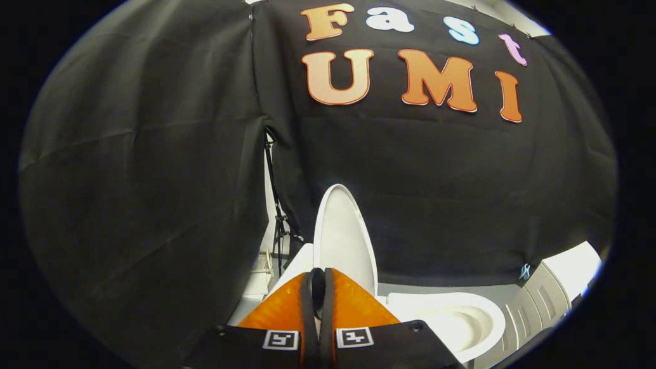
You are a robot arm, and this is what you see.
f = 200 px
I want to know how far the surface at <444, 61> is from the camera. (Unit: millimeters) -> about 692 millimeters
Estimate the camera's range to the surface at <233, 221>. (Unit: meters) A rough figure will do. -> about 1.11 meters
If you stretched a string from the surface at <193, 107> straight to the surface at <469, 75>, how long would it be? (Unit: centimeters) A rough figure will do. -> about 130 centimeters
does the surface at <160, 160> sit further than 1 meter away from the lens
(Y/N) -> N
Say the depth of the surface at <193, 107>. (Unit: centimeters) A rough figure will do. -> about 66 centimeters
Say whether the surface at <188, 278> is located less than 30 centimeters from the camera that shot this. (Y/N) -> N
